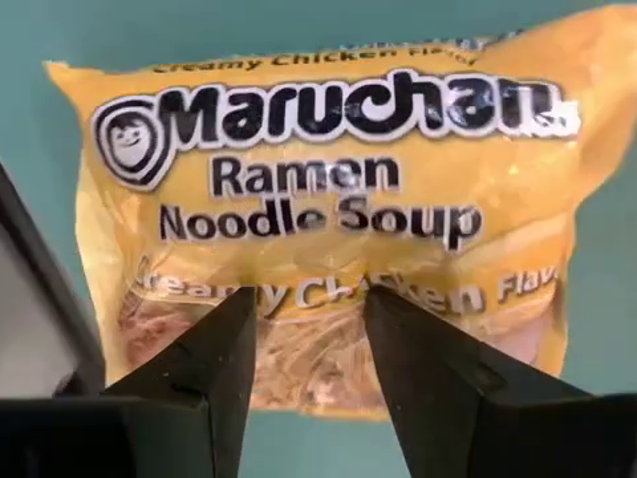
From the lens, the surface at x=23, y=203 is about 5.6 inches away.
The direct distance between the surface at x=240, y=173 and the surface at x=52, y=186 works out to 3.4 inches.
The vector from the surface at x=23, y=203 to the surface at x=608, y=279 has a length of 7.4 inches.
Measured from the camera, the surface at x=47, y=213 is 5.6 inches away.
